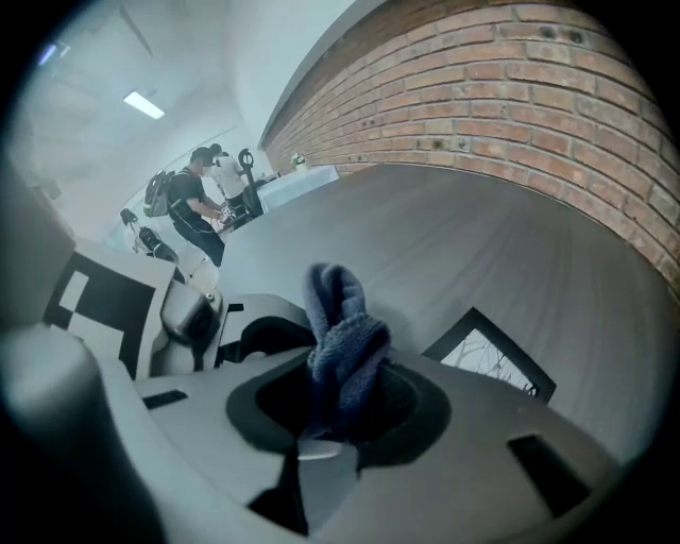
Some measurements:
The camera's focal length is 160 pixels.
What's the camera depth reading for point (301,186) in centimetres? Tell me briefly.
Roughly 103.7cm.
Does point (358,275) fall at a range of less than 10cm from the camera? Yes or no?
No.
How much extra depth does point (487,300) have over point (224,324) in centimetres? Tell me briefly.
4.6cm.
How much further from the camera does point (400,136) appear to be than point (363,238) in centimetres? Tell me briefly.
Roughly 26.0cm.
